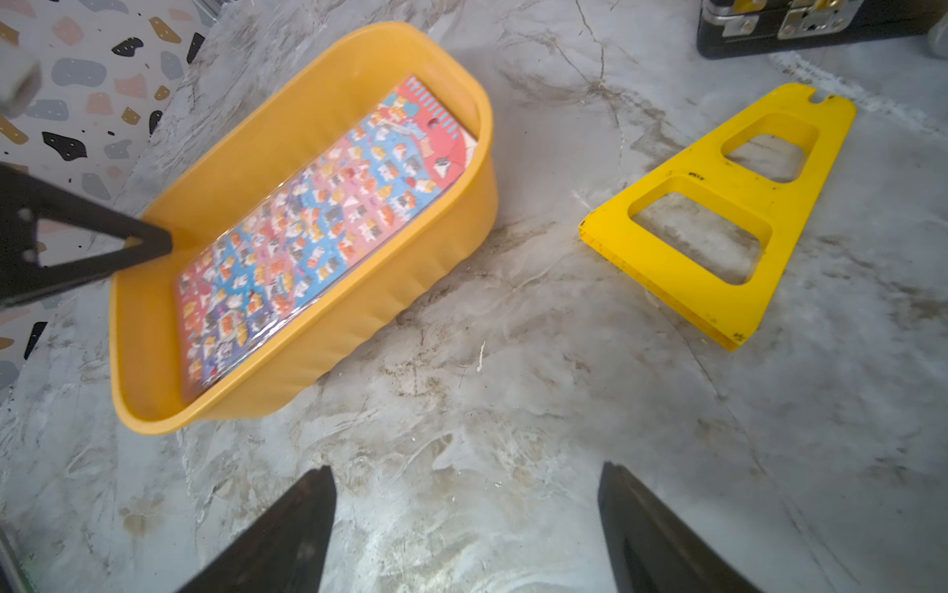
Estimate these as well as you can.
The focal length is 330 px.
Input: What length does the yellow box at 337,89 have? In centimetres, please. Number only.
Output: 25.6
